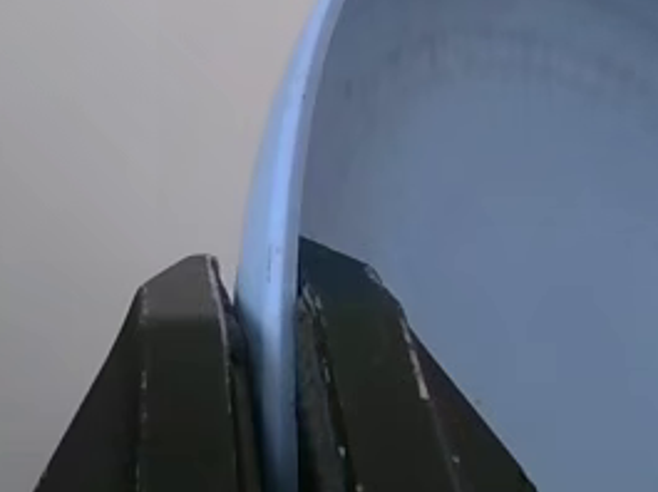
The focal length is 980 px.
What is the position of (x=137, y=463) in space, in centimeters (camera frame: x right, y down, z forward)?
(-1.3, 1.5, 6.6)

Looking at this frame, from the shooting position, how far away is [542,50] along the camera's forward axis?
6.78 inches

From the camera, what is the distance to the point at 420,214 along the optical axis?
0.470 ft

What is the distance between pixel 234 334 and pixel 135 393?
1.0cm

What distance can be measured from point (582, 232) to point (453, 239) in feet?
0.120

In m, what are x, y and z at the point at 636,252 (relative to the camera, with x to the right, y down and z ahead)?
(0.053, 0.001, 0.186)

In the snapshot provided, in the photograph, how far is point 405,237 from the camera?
0.140 metres

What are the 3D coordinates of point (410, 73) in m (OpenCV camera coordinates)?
(0.011, -0.025, 0.146)

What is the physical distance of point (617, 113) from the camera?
0.188 m

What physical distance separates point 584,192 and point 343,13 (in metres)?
0.067

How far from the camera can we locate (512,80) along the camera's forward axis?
0.167 metres

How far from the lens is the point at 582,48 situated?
0.589 feet

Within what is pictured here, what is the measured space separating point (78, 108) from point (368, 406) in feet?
2.719

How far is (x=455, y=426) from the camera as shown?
7.3 centimetres

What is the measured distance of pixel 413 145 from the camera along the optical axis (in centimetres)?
14.5

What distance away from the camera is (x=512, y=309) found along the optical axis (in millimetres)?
154

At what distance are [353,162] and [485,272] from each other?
0.031 metres
